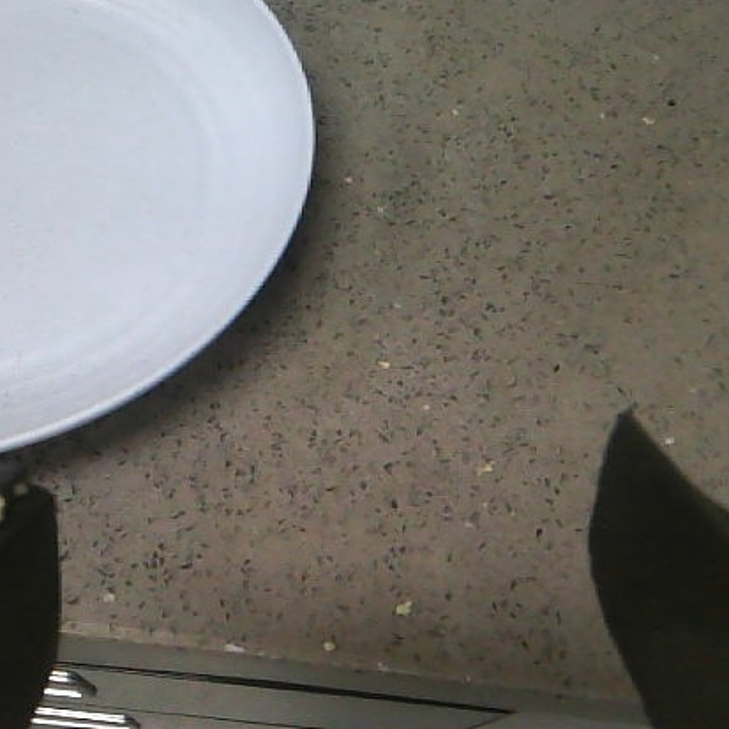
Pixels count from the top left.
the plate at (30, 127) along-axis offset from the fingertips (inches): 8.4
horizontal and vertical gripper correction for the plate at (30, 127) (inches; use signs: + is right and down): [-4.0, -0.6]
